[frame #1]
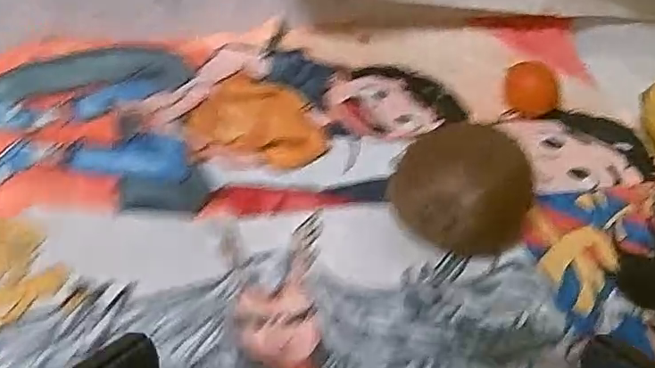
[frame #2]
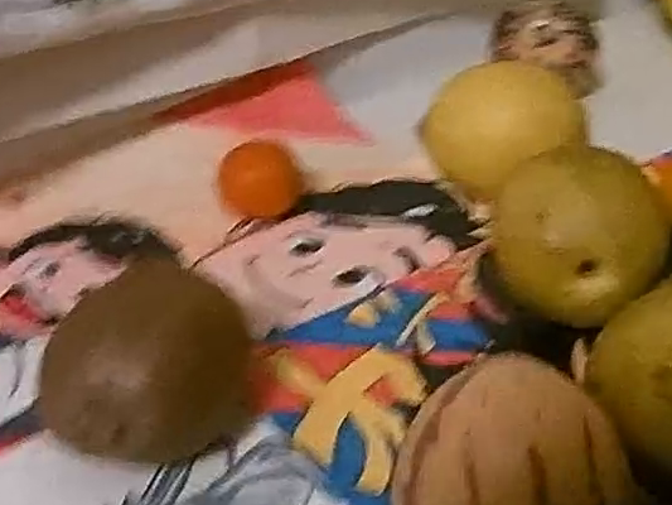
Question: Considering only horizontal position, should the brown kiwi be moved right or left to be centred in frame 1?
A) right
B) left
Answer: B

